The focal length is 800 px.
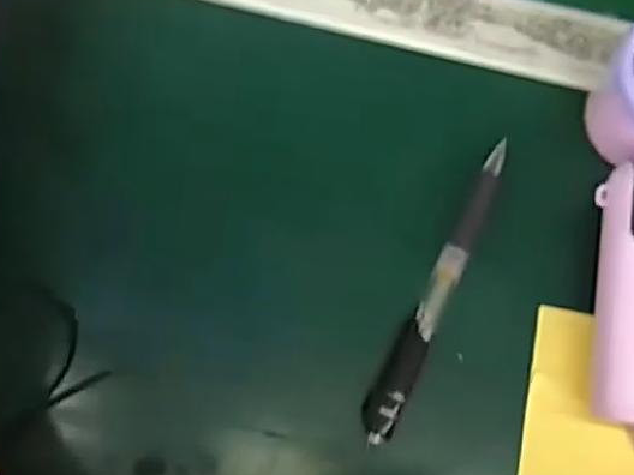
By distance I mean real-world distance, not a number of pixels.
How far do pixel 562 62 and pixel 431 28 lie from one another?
2.50 inches

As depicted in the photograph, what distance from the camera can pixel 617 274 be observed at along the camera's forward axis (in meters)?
0.309

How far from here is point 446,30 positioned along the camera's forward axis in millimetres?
377

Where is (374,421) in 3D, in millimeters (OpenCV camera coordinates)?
(22, 72, 312)

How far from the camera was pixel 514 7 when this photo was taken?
14.88 inches

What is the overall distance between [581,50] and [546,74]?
20 mm

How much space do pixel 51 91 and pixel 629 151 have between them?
0.274m

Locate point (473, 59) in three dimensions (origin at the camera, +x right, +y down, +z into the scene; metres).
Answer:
(0.074, -0.084, 0.374)

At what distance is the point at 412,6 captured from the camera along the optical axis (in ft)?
1.249

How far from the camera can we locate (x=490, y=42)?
0.375 meters

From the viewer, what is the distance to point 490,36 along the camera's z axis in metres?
0.376

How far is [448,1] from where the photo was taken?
38.0 centimetres

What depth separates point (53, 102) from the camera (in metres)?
0.404

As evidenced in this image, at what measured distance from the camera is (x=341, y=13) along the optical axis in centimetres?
38.1

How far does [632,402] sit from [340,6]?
8.66 inches

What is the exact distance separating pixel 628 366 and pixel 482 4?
0.604 ft

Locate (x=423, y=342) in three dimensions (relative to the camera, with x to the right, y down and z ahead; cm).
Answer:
(4.3, 4.3, 32.4)

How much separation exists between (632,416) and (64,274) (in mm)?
281
